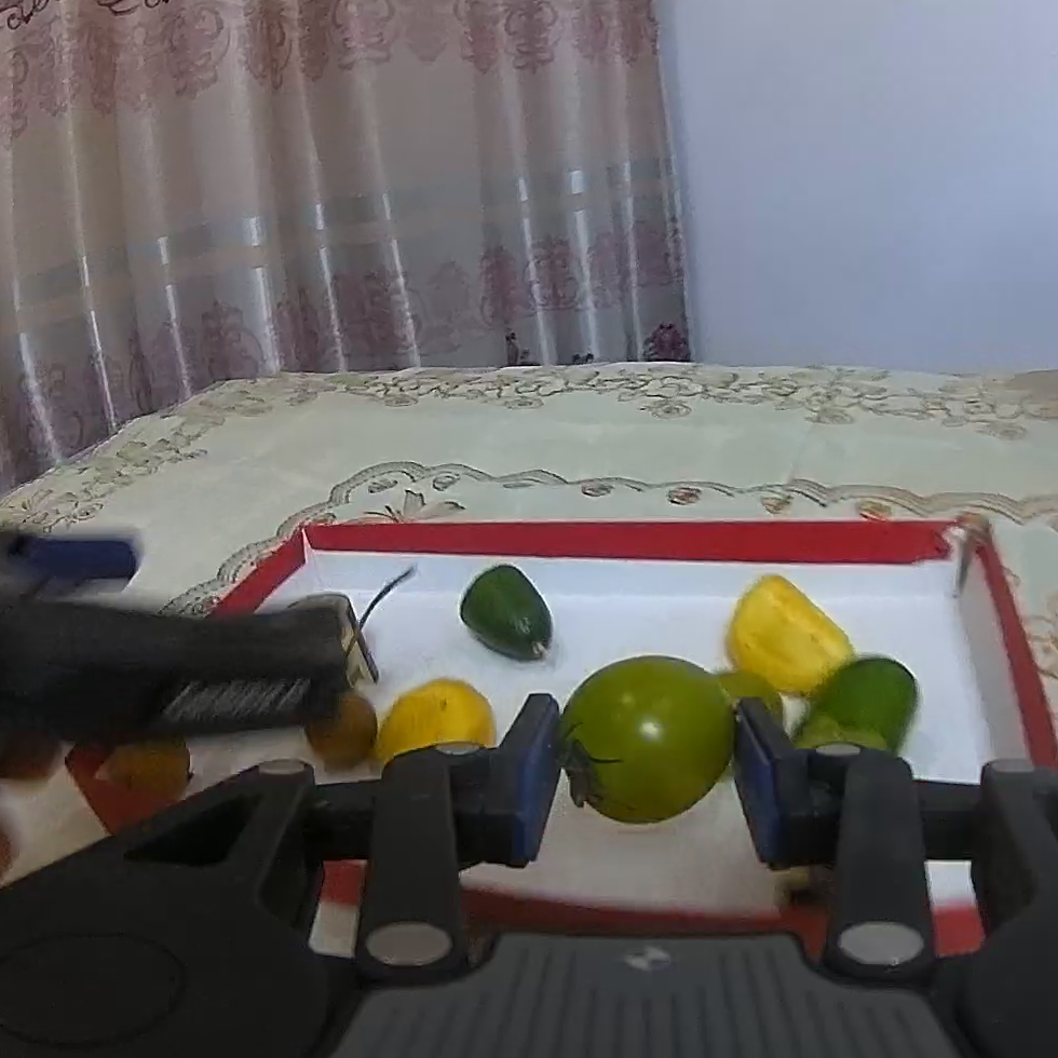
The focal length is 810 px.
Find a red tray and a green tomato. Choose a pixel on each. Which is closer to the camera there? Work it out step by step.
Red tray: at (1021, 654), depth: about 24.3 cm
Green tomato: at (649, 737), depth: about 12.6 cm
Depths: 12.6 < 24.3
Closer: green tomato
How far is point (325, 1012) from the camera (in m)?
0.05
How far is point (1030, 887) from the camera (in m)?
0.06
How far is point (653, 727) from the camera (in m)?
0.13
